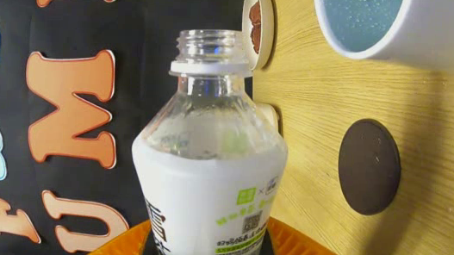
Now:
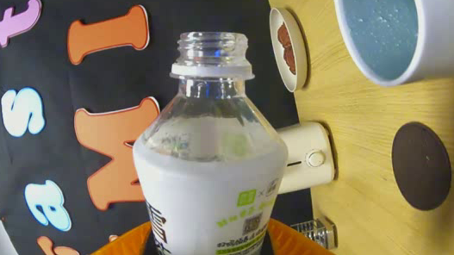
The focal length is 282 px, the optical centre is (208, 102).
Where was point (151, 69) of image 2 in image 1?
[114, 22]
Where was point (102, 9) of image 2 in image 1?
out of view
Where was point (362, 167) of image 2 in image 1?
[306, 159]
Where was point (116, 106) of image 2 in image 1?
[72, 54]
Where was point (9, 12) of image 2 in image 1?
out of view
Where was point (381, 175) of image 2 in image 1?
[324, 170]
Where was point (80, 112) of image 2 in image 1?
[35, 55]
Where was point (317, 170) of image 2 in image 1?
hidden
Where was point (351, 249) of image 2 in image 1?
hidden
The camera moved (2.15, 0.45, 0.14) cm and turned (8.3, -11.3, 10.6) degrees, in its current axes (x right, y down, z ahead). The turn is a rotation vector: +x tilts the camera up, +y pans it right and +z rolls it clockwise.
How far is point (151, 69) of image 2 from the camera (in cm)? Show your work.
Match in image 1: (114, 22)
Lens distortion: too large to triangulate
Depth by eye ≈ 75.4 cm
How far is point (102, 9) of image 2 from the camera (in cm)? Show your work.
Match in image 1: out of view, so can't triangulate
Depth by eye ≈ 80.4 cm
